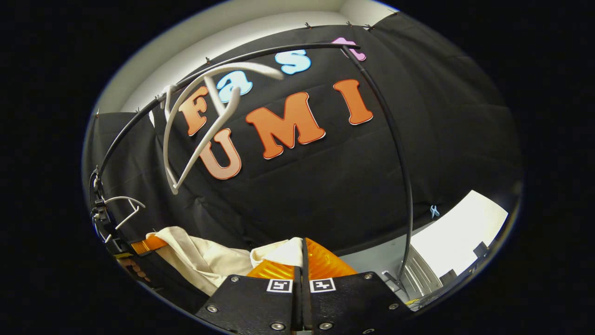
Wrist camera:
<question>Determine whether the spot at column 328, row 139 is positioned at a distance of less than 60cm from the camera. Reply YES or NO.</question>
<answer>NO</answer>
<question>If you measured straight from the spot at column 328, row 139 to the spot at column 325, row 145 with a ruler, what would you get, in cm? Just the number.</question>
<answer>4.4</answer>
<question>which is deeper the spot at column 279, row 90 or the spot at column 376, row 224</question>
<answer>spot at column 376, row 224</answer>
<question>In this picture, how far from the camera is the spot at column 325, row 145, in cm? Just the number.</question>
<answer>81.8</answer>
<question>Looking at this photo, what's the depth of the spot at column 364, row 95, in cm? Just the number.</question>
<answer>72.4</answer>
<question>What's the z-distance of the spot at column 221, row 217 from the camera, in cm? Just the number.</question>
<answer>102.6</answer>
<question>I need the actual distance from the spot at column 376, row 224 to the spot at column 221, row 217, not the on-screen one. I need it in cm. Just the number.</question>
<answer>123.8</answer>
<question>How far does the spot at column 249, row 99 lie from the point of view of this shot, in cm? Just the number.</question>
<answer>74.1</answer>
